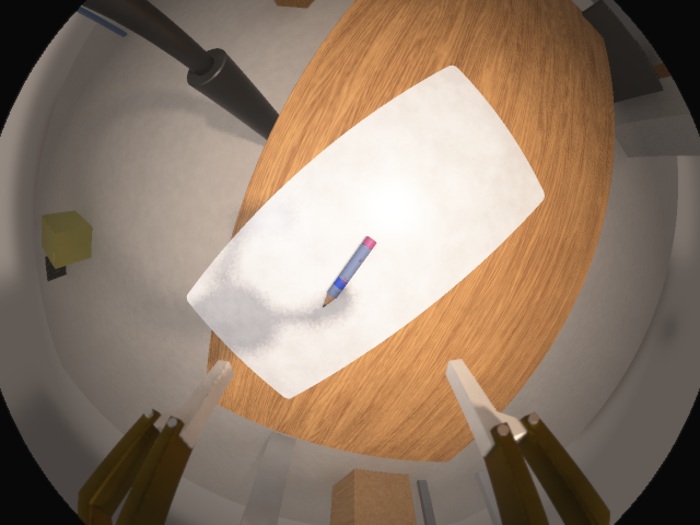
farther target (the point at x=229, y=303, the point at x=300, y=133): the point at x=229, y=303
measured distance the marker located at x=350, y=269 to the point at x=345, y=198: 10.3 centimeters
nearer of the point at x=511, y=405 and the point at x=345, y=198: the point at x=345, y=198
